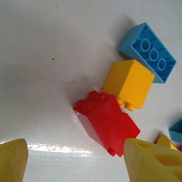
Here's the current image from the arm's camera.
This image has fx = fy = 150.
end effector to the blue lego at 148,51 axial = 3.6 inches
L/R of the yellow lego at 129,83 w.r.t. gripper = right
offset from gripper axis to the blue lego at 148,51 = 3.1 inches to the right, 1.6 inches up
